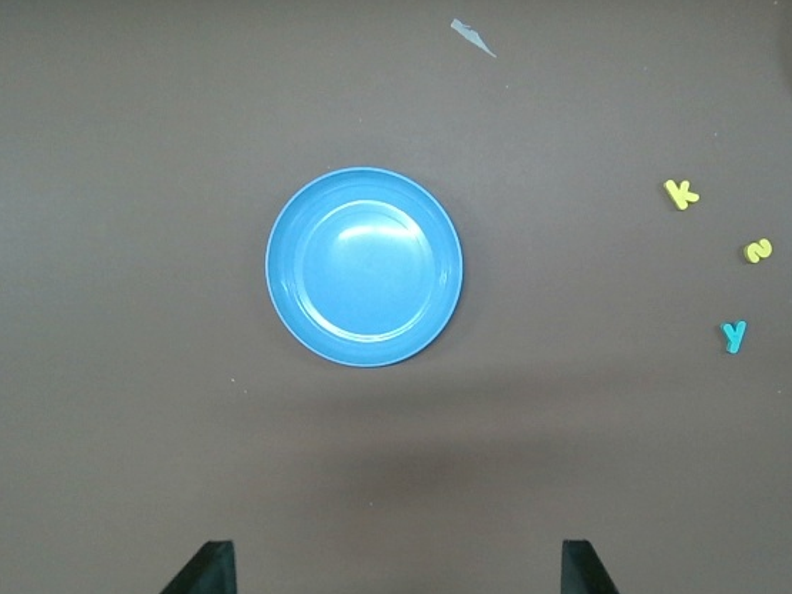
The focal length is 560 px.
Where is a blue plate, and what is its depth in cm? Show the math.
Location: (363, 250)
Edges: (294, 196), (434, 337)
Apparent size = sqrt((434 - 294)^2 + (337 - 196)^2) = 199 px
True size: about 19.9 cm
Depth = focal length * true size / apparent size = 560 * 19.9 / 199 = 56.0 cm
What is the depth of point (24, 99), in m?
0.56
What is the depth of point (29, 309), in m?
0.59
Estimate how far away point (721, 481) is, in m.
0.60
